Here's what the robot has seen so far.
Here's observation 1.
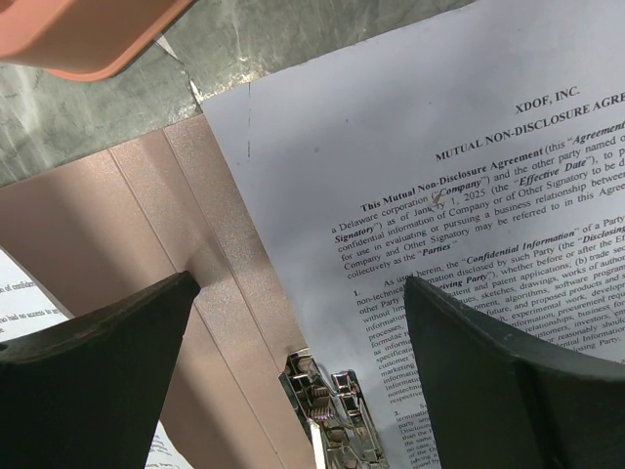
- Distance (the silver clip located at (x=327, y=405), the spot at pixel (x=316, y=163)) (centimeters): 11.1
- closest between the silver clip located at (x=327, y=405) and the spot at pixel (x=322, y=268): spot at pixel (x=322, y=268)
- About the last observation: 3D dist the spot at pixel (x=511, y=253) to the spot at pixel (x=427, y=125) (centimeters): 6.1
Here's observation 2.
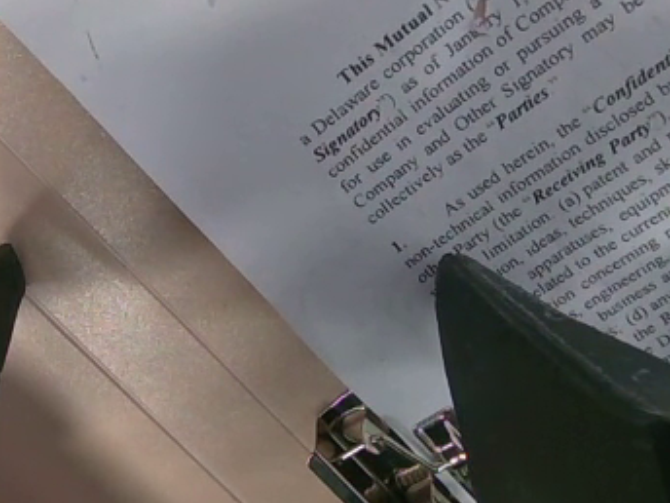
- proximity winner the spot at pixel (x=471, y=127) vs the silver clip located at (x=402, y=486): spot at pixel (x=471, y=127)
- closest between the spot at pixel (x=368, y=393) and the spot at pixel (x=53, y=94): spot at pixel (x=53, y=94)
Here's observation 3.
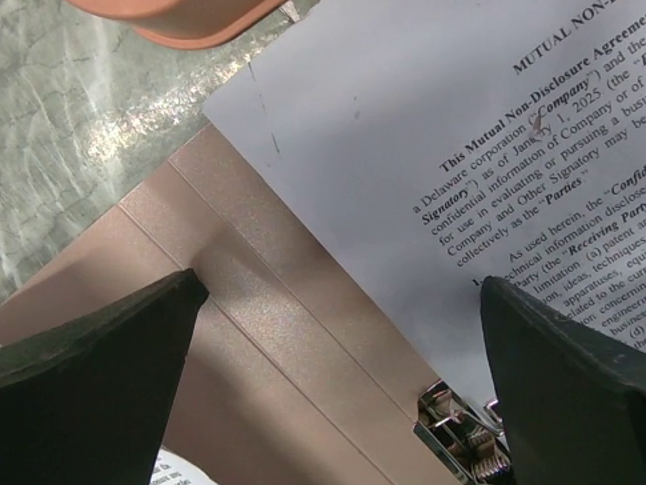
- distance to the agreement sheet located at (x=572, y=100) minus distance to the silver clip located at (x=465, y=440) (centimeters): -3.6
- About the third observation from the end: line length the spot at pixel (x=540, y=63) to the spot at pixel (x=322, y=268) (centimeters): 10.0
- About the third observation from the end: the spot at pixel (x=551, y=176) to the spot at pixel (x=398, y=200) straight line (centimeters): 5.4
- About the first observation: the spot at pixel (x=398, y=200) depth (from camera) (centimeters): 13.8
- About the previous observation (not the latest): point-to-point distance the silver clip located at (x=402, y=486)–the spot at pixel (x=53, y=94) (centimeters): 10.9
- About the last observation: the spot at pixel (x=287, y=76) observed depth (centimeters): 13.2
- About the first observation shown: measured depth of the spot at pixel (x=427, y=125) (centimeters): 12.7
